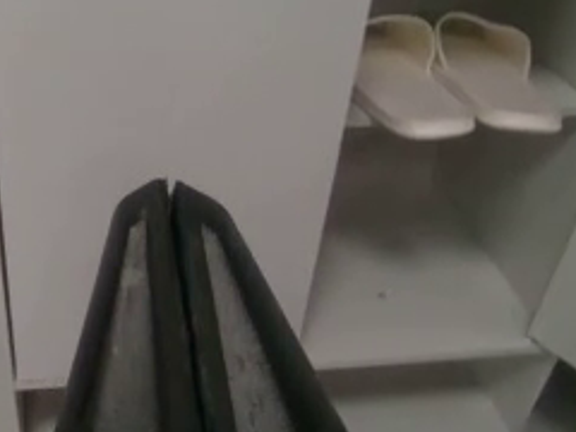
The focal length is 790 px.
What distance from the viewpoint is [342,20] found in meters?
0.504

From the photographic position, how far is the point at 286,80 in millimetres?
517

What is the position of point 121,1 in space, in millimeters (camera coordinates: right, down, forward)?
(-96, -124, 449)

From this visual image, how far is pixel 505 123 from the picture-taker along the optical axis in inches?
24.35

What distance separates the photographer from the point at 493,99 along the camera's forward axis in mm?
641

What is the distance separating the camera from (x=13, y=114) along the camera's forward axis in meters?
0.463

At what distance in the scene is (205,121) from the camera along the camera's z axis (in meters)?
0.513

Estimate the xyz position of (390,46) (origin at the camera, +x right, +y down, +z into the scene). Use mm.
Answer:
(78, -139, 693)

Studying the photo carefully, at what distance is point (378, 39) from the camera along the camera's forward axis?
690mm

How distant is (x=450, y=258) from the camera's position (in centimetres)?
83.9

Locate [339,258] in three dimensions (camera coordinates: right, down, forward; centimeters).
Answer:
(4.6, 4.2, 81.2)

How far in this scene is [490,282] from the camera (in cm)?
81.8
